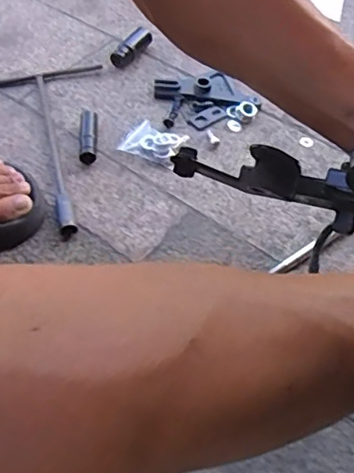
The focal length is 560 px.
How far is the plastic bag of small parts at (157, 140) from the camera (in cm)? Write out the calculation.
Edge pixels: (116, 149), (190, 138)
Actual size ≈ 9.4 cm
Apparent size = sqrt((190 - 116)^2 + (149 - 138)^2) = 75 px
Depth = focal length * actual size / apparent size = 560 * 9.4 / 75 = 70.2 cm
